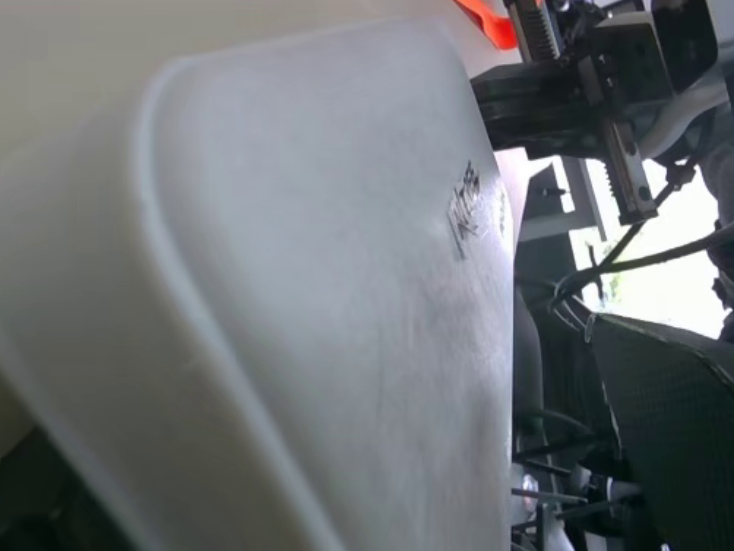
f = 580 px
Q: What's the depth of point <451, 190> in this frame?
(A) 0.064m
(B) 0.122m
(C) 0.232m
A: B
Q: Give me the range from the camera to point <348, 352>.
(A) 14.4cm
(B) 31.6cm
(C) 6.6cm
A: C
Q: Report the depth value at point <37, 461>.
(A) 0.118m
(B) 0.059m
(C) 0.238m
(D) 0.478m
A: B
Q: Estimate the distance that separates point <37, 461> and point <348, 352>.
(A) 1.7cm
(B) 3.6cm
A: B
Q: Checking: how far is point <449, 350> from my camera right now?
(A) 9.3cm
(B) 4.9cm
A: A
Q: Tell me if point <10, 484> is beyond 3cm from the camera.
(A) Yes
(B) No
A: A
